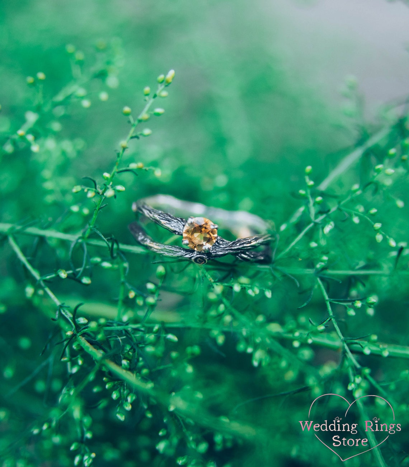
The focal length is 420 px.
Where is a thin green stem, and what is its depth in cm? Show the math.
Pixel: (119, 159)
Endpoints: (82, 236), (159, 84)
Span in the image = √((159 - 82)² + (236 - 84)²) = 170 px
True span ≈ 2.2 cm
Distance = focal length × true span / span in the image = 420 × 2.2 / 170 = 5.4 cm
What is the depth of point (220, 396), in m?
0.079
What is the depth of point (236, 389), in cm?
8.2
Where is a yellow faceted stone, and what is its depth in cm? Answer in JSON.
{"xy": [199, 234], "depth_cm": 6.2}
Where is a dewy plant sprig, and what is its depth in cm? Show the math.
Pixel: (125, 144)
Endpoints: (82, 237), (170, 69)
Span in the image = √((170 - 82)² + (237 - 69)²) = 190 px
True span ≈ 2.5 cm
Distance = focal length × true span / span in the image = 420 × 2.5 / 190 = 5.5 cm
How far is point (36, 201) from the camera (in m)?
0.088
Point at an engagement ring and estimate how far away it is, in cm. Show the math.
Pixel: (202, 231)
Endpoints: (132, 210), (268, 244)
Span in the image = √((268 - 132)² + (244 - 210)²) = 140 px
True span ≈ 2.1 cm
Distance = focal length × true span / span in the image = 420 × 2.1 / 140 = 6.3 cm
